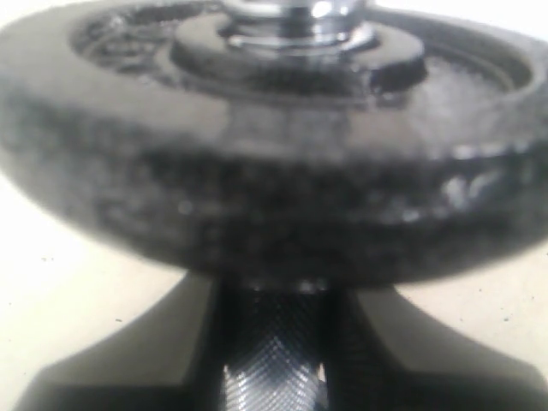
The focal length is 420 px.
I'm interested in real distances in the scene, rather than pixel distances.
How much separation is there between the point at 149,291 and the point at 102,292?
0.087ft

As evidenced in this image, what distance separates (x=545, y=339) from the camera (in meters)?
0.211

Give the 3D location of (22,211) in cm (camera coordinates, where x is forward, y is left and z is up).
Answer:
(25.0, 14.6, -1.4)

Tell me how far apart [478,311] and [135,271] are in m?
0.183

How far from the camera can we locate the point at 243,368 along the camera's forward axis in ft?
0.294

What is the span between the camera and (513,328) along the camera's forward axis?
215 mm

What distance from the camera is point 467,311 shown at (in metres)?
0.219

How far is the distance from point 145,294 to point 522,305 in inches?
7.77

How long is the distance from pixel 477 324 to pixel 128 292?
0.605ft

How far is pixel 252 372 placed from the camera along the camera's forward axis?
9.0cm

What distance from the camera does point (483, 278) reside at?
0.221 metres

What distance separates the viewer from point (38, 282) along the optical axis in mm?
239

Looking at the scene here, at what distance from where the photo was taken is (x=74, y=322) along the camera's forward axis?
231mm

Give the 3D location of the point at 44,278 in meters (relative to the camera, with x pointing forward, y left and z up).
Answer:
(0.239, 0.128, -0.052)

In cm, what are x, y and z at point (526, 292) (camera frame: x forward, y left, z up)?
(21.9, -13.0, -5.4)

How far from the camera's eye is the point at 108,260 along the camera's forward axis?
0.784 ft

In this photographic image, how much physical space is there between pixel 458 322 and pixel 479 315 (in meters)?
0.011
